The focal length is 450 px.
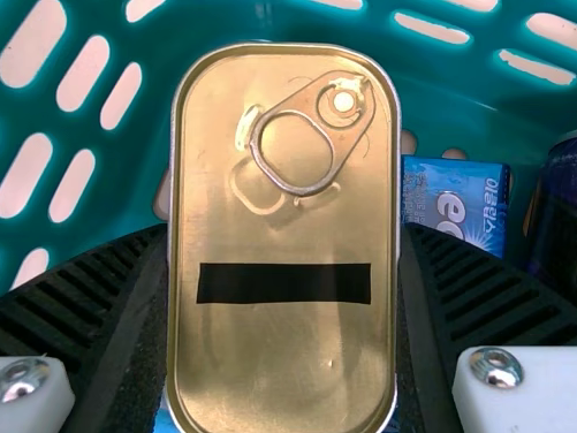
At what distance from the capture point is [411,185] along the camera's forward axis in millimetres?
137

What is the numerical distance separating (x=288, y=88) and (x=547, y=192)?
0.265 feet

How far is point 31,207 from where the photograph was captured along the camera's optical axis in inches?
4.70

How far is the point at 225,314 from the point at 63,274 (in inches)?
1.49

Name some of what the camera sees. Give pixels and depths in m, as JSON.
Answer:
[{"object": "gold oblong metal tin", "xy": [283, 372], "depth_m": 0.113}]

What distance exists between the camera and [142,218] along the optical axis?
0.16 meters

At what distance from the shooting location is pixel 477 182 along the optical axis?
5.36 inches

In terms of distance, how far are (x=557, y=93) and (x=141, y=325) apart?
5.22 inches

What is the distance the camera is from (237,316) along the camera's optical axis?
0.376 feet

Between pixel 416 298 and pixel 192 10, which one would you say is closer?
pixel 416 298

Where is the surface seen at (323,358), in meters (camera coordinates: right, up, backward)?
(0.009, -0.035, -0.112)

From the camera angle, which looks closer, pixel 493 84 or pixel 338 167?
pixel 338 167

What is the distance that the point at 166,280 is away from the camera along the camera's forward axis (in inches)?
4.37

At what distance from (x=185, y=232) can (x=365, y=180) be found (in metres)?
0.05

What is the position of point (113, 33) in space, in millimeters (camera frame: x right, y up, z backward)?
(-47, 49, -121)

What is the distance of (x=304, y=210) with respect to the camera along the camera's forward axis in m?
0.11

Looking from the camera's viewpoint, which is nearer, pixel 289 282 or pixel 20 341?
pixel 20 341

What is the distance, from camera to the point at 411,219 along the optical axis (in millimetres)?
136
